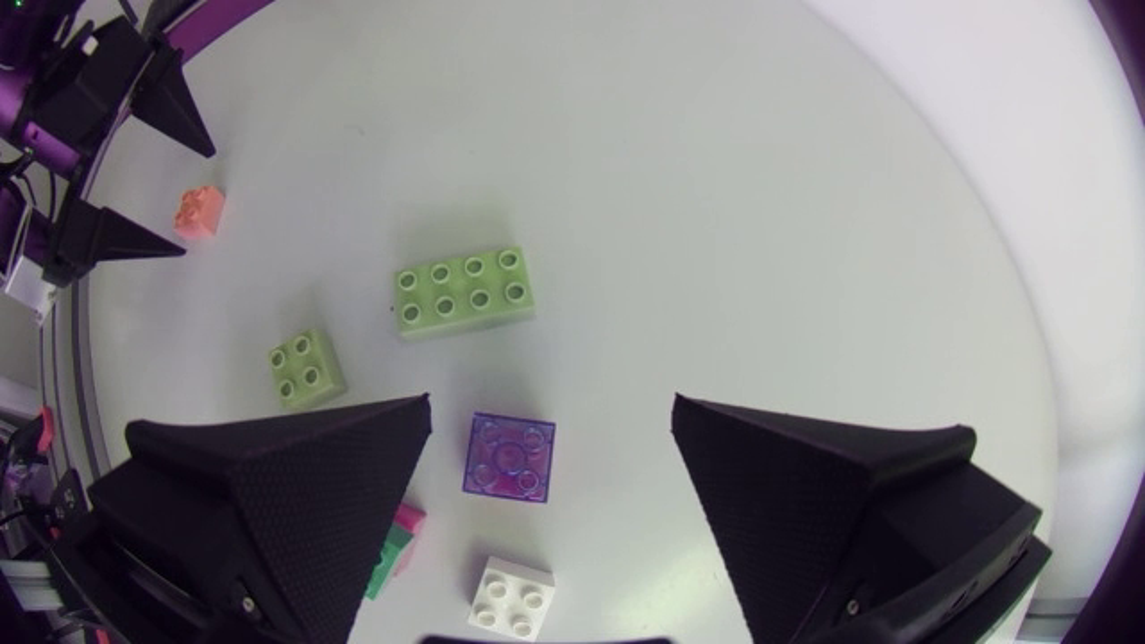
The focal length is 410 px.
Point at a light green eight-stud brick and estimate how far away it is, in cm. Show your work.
Position in the image: (464, 292)
Edge pixels: (393, 306), (528, 279)
Apparent size = √((528 − 393)² + (306 − 279)²) = 138 px
Actual size ≈ 6.4 cm
Depth = focal length × actual size ÷ apparent size = 410 × 6.4 ÷ 138 = 19.0 cm
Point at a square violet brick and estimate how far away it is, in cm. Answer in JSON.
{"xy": [510, 455], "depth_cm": 14.0}
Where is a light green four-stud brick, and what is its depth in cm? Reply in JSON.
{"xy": [308, 365], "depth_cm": 16.4}
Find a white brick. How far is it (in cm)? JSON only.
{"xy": [510, 593], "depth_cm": 13.9}
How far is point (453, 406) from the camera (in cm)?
18.3
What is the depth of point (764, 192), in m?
0.235
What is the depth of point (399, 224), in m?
0.211
